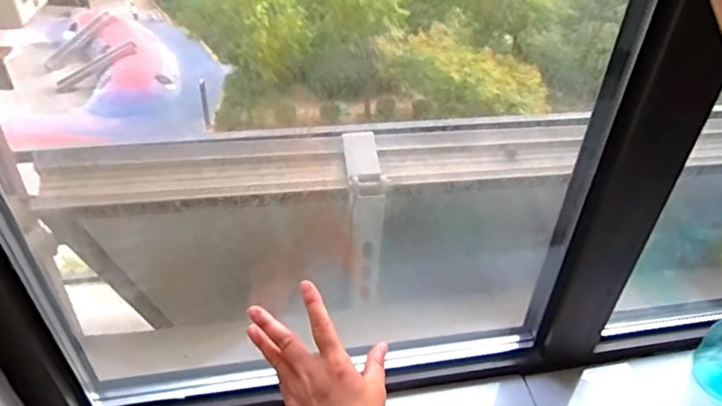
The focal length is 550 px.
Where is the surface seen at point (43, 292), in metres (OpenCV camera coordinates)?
(-0.280, 0.081, 0.516)

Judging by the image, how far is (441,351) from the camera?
0.662m

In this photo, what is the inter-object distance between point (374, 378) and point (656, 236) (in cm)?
45.6

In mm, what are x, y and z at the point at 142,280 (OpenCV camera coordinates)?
(-345, 125, 912)

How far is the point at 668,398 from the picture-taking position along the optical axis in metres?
0.626

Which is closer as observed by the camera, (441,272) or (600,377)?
(600,377)

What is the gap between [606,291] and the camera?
1.948 feet

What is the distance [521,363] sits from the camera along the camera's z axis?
25.58 inches

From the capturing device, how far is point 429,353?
2.162 ft

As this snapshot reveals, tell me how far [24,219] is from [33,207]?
18mm

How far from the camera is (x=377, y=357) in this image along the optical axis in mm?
522

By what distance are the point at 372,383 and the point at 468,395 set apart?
199 millimetres

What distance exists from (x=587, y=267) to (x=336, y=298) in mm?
409

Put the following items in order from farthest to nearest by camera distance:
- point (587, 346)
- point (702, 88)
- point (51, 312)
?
point (587, 346)
point (51, 312)
point (702, 88)

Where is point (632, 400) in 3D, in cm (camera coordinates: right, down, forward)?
(33.0, 23.9, 63.2)

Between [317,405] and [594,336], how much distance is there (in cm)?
36.6

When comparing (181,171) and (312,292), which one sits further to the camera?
(181,171)

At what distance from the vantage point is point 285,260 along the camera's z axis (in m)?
0.832

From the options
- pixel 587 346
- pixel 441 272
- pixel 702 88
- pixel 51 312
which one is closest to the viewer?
pixel 702 88

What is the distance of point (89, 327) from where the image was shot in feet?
4.553

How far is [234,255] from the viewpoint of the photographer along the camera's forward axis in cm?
83.9

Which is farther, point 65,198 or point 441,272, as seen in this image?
point 441,272

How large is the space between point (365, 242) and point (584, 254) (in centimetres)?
27.8
